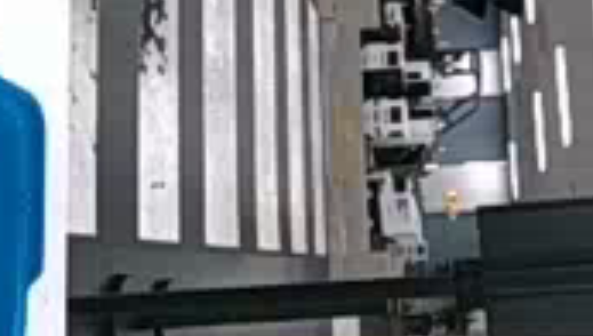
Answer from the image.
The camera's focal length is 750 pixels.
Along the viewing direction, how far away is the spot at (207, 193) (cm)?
About 357.8 centimeters from the camera.
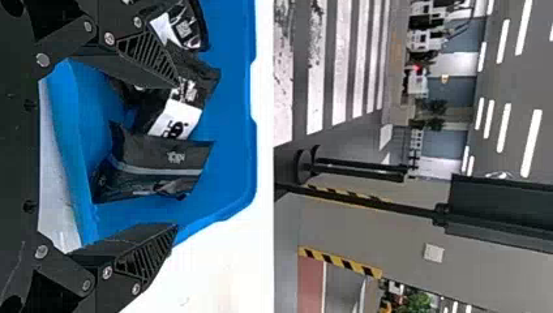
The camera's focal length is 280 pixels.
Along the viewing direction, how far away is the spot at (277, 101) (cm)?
About 213.0 centimeters from the camera.
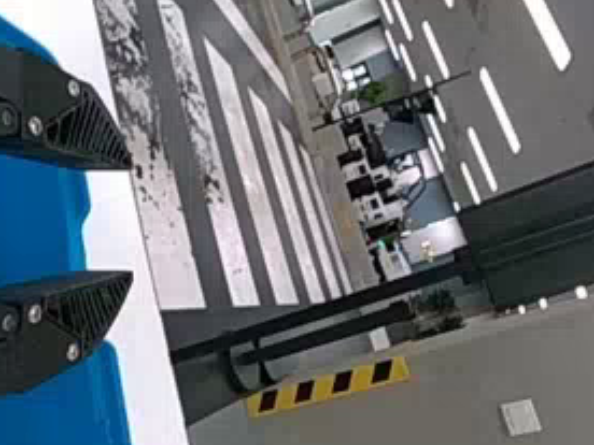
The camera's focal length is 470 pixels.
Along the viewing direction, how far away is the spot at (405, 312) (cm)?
About 219.3 centimeters from the camera.
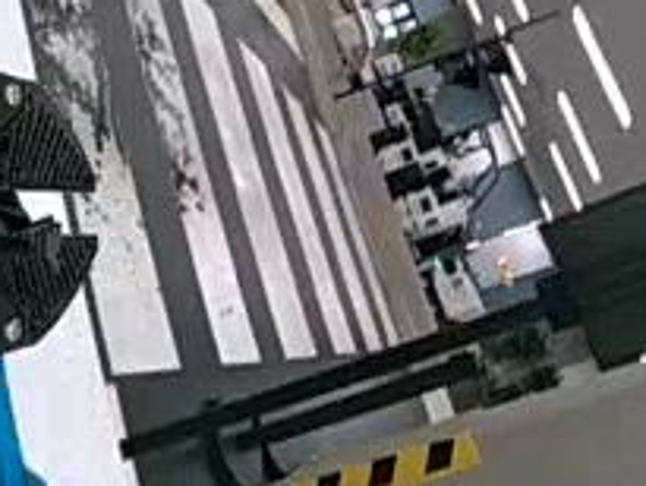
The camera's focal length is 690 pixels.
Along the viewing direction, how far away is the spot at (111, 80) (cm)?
About 250.3 centimeters from the camera.
